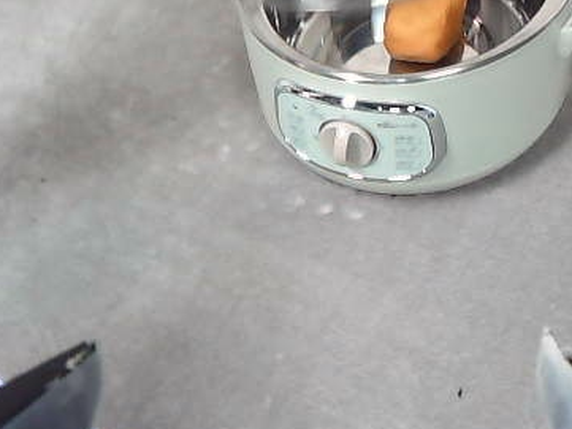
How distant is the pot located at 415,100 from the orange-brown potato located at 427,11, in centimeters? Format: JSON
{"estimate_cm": 10.9}
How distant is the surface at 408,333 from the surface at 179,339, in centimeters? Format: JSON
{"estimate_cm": 16.1}
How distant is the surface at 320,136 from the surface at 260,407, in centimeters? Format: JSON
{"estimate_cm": 18.3}
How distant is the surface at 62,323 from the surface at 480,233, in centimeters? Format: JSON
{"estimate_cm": 31.3}
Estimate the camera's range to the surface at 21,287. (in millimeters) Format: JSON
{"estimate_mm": 562}
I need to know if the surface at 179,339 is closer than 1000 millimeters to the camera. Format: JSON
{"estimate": true}
